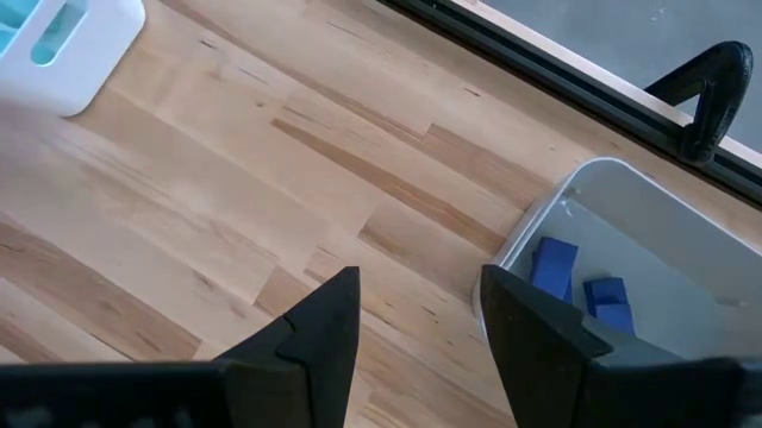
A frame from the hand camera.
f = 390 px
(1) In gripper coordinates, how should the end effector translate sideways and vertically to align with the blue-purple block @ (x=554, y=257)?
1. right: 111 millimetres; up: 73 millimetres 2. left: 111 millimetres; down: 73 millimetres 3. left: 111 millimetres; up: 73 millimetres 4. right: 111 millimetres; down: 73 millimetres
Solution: 4.
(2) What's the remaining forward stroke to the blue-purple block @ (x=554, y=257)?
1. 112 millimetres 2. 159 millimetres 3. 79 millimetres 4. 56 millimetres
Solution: 2.
